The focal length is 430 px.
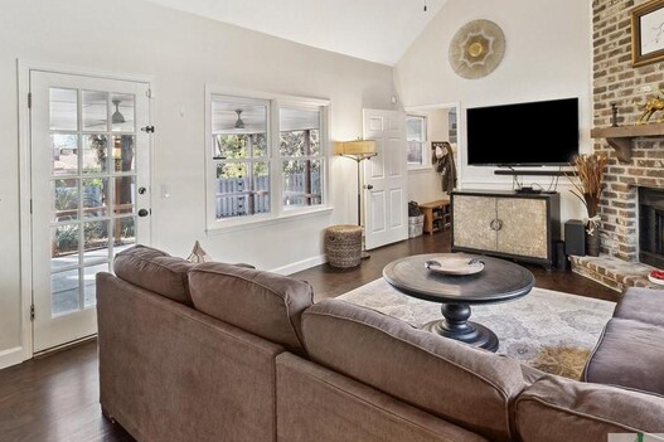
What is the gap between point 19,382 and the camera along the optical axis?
2706mm

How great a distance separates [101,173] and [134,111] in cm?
60

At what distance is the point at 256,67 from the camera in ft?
15.1

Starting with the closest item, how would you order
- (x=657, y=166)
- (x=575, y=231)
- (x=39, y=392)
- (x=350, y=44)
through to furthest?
(x=39, y=392) < (x=657, y=166) < (x=575, y=231) < (x=350, y=44)

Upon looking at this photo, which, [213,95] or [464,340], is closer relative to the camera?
[464,340]

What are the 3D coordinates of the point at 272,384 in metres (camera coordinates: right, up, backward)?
(-0.18, -0.50, -1.32)

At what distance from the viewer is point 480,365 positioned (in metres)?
0.96

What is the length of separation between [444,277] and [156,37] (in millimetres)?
3148

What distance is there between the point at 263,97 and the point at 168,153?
1310 mm

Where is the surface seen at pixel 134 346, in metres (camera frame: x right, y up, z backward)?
(-0.89, -0.57, -1.94)

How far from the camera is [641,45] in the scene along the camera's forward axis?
382 centimetres

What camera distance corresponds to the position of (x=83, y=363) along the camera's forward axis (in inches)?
116

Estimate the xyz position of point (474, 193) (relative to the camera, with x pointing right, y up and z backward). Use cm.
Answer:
(181, 35, -544)

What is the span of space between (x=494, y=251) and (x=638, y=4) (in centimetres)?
286

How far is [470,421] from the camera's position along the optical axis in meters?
0.94

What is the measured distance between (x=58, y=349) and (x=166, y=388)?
6.58ft

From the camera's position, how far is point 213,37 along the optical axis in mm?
4174

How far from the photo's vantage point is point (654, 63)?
372 centimetres

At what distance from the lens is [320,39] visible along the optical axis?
5.18 meters

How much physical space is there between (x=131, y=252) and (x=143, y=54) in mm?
2259

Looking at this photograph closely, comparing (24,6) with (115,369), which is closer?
(115,369)

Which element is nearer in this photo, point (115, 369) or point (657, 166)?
point (115, 369)

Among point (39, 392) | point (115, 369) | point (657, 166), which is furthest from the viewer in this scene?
point (657, 166)
